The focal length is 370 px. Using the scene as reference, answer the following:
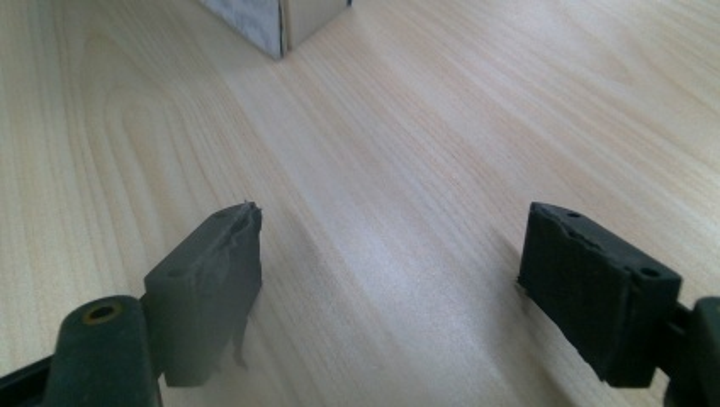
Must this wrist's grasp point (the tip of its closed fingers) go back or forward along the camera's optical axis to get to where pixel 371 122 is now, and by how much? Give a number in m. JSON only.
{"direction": "forward", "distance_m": 0.021}

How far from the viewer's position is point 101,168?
125 mm

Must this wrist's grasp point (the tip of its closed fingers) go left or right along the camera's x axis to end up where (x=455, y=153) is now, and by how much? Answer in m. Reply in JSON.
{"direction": "right", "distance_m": 0.024}

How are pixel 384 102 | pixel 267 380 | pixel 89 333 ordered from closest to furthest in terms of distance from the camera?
pixel 89 333
pixel 267 380
pixel 384 102

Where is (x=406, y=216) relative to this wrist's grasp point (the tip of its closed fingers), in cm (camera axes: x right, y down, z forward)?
(0.6, -0.2, 0.3)

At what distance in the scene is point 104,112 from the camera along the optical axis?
0.451 ft

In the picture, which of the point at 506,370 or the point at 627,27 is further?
the point at 627,27

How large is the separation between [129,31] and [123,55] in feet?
0.05

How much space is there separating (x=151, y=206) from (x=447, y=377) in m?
0.10

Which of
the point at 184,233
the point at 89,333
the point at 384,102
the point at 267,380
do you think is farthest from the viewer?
the point at 384,102

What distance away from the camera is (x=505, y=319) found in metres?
0.10

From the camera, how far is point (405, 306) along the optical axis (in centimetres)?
10.2

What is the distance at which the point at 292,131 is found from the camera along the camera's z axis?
5.21 inches

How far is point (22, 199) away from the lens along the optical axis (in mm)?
119

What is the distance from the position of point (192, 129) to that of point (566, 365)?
0.453ft

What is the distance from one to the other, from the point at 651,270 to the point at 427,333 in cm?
5.4

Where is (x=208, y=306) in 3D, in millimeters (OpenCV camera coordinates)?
(-27, 18, 65)

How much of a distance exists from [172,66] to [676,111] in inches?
7.67

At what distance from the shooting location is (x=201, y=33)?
0.525 feet

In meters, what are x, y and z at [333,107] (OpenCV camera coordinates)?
(-0.010, -0.036, 0.138)

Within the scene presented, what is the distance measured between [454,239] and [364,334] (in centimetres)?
3.9

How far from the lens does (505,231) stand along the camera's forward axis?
112 mm

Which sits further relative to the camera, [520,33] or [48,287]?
[520,33]

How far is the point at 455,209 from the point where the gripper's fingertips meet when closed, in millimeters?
22

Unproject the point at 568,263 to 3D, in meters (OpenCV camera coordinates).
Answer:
(0.042, 0.012, 0.073)

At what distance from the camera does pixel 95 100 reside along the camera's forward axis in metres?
0.14

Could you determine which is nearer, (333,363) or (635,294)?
(635,294)
